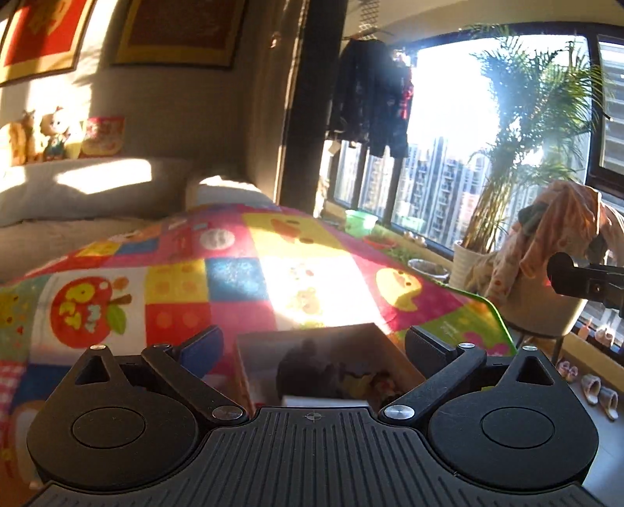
Question: Measure the straight-line distance from the surface at (474, 186) to the surface at (418, 211). I need it in feet.
Answer: About 2.4 ft apart.

Question: Range to the surface at (418, 211) in feet?
Answer: Close to 9.4 ft.

Question: What depth would a depth sensor at the camera report for the surface at (150, 178) in feet?
Answer: The surface at (150, 178) sits about 3.8 ft away.

Question: Estimate depth: the surface at (389, 234). I need it in feet.
Answer: It's about 9.4 ft away.

Question: Which is more close to camera, the surface at (489, 114) or the surface at (550, 246)?
Answer: I'd say the surface at (550, 246).

